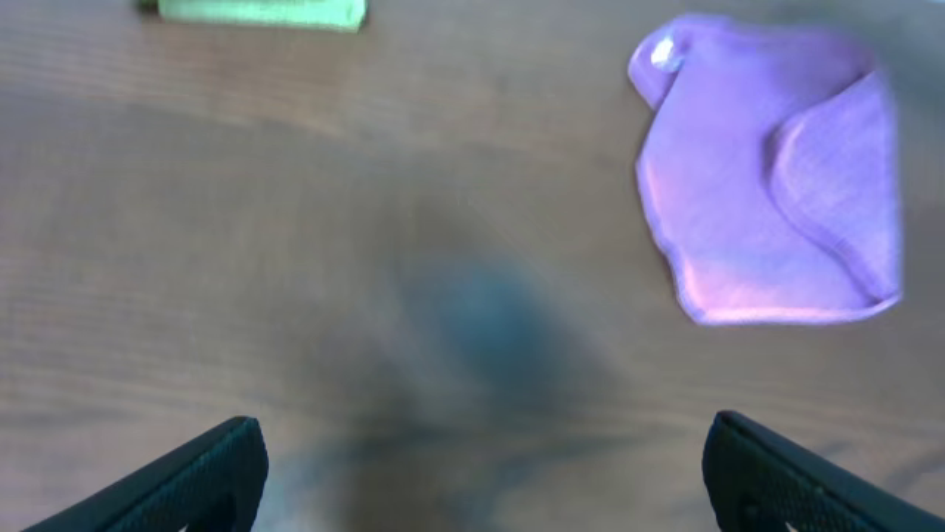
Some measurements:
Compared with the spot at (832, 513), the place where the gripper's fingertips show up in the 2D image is higher.
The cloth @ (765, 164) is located 14.6 inches from the end effector's fingertips.
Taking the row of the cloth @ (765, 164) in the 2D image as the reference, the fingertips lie below it.
